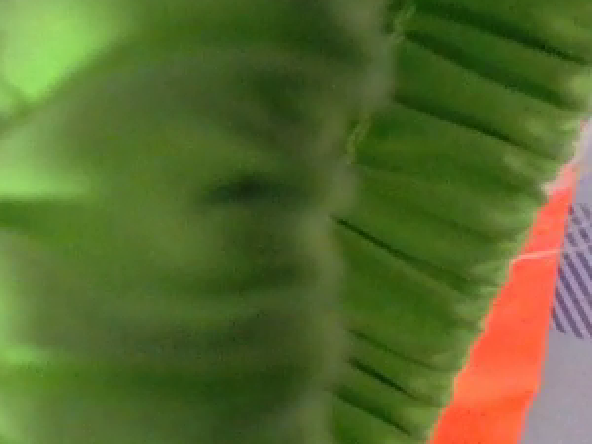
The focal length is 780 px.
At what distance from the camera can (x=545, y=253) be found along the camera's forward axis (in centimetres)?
37.9

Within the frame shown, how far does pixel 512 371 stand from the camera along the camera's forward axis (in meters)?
0.38

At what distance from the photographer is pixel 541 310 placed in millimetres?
384

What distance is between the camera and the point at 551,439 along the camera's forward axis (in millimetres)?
525

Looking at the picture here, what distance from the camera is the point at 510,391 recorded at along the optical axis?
0.39 metres

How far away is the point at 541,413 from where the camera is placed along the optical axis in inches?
21.01
